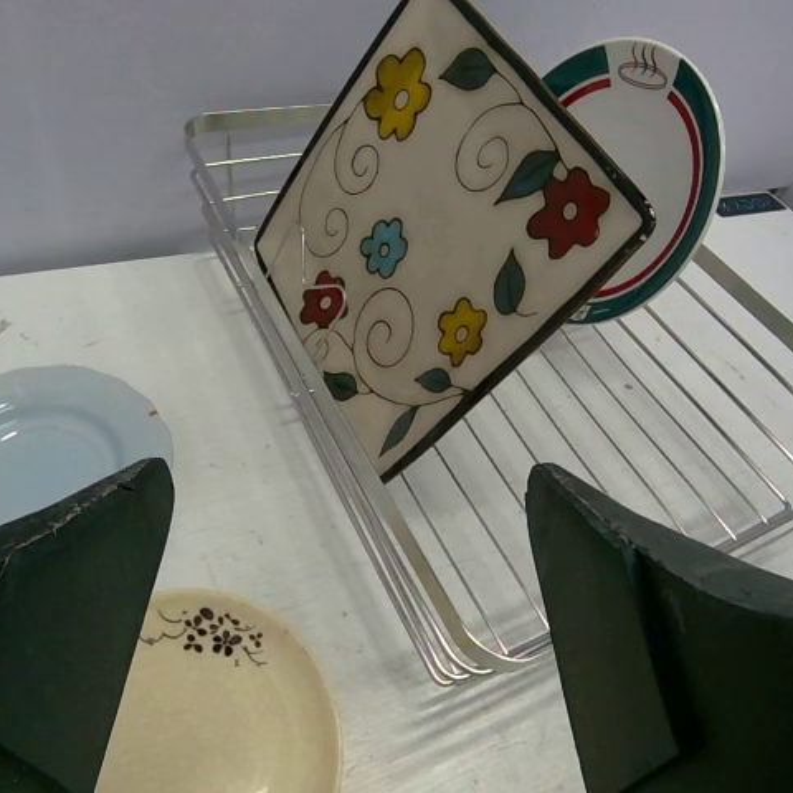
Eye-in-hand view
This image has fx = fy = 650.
Placing a thin print of this photo face down on a lightbox and looking down through the paper, which side would the dish rack @ (696, 405) appear on: left or right?
Answer: left
Pulling the dish rack @ (696, 405) to centre it in the picture: is the leading edge its right or left side?
Answer: left
